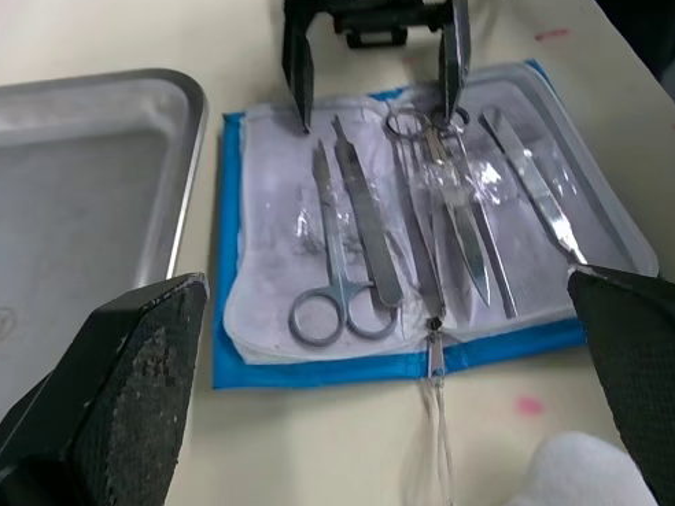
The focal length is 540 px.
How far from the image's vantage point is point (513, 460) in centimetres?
19.7

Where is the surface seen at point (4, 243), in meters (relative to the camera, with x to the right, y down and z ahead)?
(-0.187, -0.005, 0.300)

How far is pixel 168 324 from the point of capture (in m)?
0.083

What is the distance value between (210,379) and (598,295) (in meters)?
0.177

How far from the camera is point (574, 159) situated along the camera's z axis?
262 mm

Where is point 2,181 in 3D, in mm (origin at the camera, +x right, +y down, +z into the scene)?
(-207, -44, 328)

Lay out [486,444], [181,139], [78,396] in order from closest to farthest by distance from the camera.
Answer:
[78,396] < [486,444] < [181,139]

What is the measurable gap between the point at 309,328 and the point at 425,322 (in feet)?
0.165

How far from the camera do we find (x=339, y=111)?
0.307m

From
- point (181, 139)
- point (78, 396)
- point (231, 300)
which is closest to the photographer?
point (78, 396)

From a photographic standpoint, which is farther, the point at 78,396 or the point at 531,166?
the point at 531,166

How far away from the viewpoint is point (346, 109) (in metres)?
0.308

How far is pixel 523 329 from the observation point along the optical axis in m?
0.220

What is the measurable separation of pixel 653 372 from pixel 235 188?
0.773 ft

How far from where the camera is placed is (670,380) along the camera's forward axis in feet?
0.238

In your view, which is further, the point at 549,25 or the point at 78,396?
the point at 549,25

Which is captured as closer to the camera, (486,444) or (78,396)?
(78,396)

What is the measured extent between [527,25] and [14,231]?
1.081ft

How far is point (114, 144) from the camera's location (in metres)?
0.327

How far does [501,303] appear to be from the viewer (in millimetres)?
227

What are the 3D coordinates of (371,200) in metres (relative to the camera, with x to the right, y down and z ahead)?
(0.017, -0.026, 0.268)

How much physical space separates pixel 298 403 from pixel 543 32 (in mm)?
262

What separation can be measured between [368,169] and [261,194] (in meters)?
0.057
